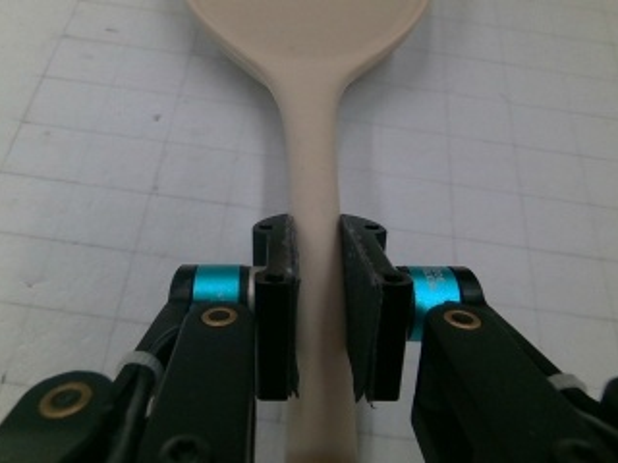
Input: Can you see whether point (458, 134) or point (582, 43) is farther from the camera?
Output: point (582, 43)
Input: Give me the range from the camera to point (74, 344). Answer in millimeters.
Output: 106
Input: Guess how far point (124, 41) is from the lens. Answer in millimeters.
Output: 149
